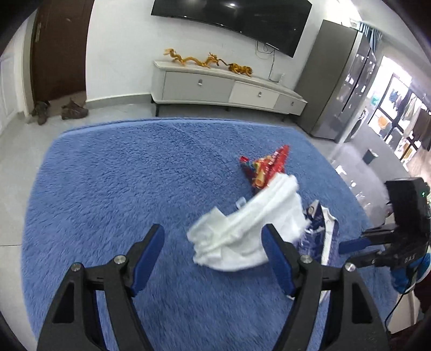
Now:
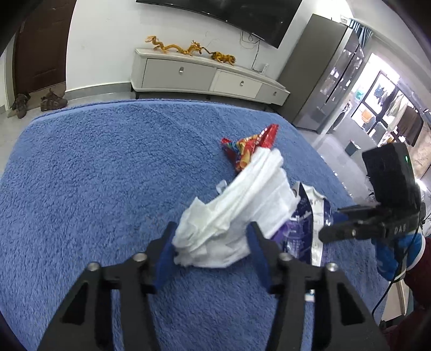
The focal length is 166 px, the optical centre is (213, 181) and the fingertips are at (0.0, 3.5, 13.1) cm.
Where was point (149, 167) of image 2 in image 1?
[176, 183]
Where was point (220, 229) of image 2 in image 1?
[234, 237]
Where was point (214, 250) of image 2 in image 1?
[228, 255]
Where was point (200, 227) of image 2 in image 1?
[216, 232]
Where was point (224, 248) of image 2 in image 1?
[236, 254]
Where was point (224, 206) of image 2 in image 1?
[239, 218]
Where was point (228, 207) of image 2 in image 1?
[243, 219]
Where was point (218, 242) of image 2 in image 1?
[231, 248]
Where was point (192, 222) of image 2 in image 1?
[209, 225]
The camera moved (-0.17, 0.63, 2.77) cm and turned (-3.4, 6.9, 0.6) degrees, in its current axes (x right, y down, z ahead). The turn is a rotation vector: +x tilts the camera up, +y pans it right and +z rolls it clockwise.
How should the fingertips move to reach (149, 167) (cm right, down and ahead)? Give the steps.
In image 1: (176, 183)
Lens distortion: small
Without the rotation = (176, 183) rotated by (3.4, -6.9, -0.6) degrees = (154, 174)
Disparity in y = 174 - 167 = 7 px, too small to triangulate
Depth ~ 16.8 cm
Right of the camera ~ -6.8 cm
Down from the camera ~ -1.5 cm
Offset = (right, down, depth) - fingertips = (-6.8, -1.5, 16.8) - (0.0, 3.5, 13.1) = (-6.8, -5.0, 3.7) cm
Between the fingers? no
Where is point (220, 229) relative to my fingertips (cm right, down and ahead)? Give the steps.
In image 1: (234, 237)
Lens distortion: small
Without the rotation = (234, 237) rotated by (3.4, -6.9, -0.6) degrees = (214, 226)
Disparity in x = 214 - 220 = -6 px, too small to triangulate
Depth ~ 11.1 cm
Right of the camera = (x - centre x) * depth / focal length = (220 - 213) * 11.1 / 166 = 0.5 cm
Down from the camera = (y - centre y) * depth / focal length = (229 - 181) * 11.1 / 166 = 3.2 cm
Offset = (right, down, depth) - fingertips = (0.5, 3.2, 11.1) - (0.0, 3.5, 13.1) = (0.5, -0.3, -2.0) cm
Between the fingers? yes
